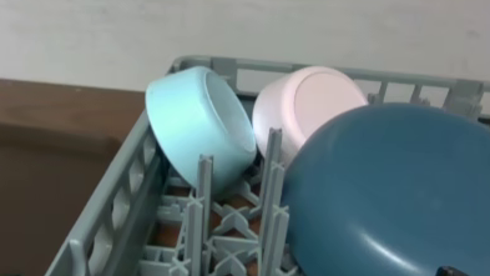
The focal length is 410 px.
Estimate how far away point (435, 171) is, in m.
0.266
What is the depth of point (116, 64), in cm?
60.4
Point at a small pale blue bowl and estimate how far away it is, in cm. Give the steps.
Position in the image: (201, 125)
Edges: (175, 73), (230, 184)
Span in the image = sqrt((230 - 175)**2 + (184 - 73)**2) = 124 px
True span ~ 10.6 cm
Distance = focal length * true span / span in the image = 410 * 10.6 / 124 = 35.0 cm
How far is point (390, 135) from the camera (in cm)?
28.8
